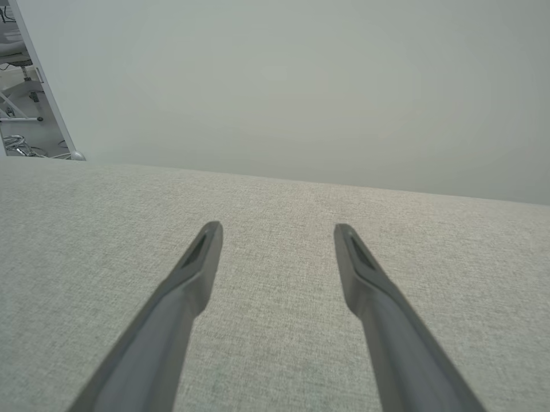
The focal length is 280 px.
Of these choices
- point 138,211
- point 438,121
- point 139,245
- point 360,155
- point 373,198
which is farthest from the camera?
point 360,155

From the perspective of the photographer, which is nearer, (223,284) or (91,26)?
(223,284)

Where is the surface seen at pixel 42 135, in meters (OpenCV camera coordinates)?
(-1.406, -0.424, 1.623)

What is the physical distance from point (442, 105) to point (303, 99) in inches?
8.53

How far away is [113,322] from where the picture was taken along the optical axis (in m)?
0.168

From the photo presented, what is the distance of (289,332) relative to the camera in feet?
0.537

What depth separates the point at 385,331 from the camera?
0.068 m

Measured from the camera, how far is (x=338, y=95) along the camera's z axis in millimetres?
467

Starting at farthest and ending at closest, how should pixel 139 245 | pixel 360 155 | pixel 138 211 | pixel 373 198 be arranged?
1. pixel 360 155
2. pixel 373 198
3. pixel 138 211
4. pixel 139 245

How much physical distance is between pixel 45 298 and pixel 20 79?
2.853 metres

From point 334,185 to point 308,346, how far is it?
21.7 cm

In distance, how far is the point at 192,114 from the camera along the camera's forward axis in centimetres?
57.0

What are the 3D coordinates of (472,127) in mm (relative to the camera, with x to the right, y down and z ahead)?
(305, -122, 433)

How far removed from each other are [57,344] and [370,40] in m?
0.491

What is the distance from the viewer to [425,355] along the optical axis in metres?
0.060

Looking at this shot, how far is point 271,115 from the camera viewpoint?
52.0 centimetres

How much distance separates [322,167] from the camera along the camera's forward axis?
1.790 ft

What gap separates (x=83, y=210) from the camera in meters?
0.273

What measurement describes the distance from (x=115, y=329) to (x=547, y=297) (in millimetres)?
282

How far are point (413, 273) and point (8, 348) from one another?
0.862 feet

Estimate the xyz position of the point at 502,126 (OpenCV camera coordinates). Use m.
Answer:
(0.343, -0.120, 0.421)

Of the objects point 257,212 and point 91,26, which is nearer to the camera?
point 257,212

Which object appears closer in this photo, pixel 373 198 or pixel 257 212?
pixel 257 212
